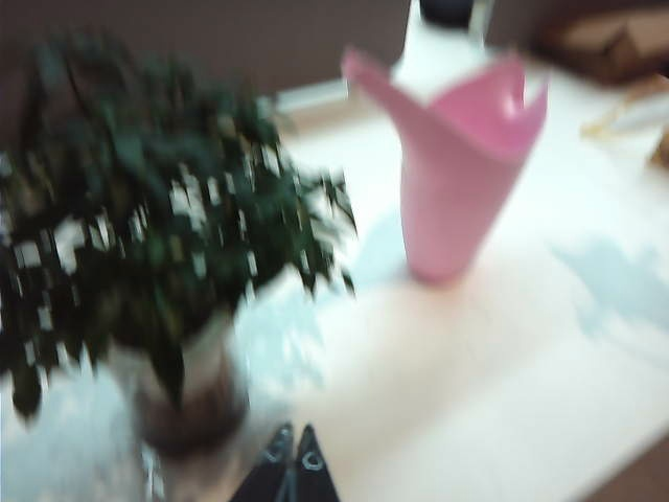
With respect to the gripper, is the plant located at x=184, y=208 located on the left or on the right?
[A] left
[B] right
[A]
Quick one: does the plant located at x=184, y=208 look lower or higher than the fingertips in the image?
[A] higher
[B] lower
[A]
